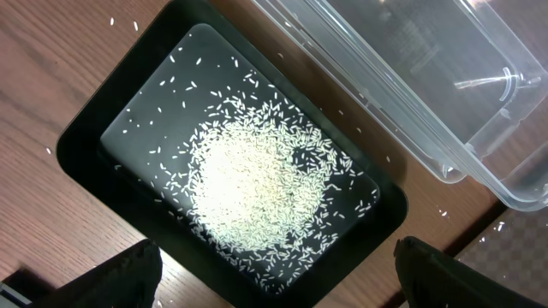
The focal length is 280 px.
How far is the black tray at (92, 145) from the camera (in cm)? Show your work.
Physical size ≈ 27.8 cm
Edges: (116, 69), (343, 277)
Size in pixels = √((343 − 116)² + (277 − 69)²) = 308 px
Depth = focal length × physical size ÷ size in pixels = 280 × 27.8 ÷ 308 = 25.3 cm
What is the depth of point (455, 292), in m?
0.065
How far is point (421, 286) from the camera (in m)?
0.081
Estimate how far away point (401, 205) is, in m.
0.255
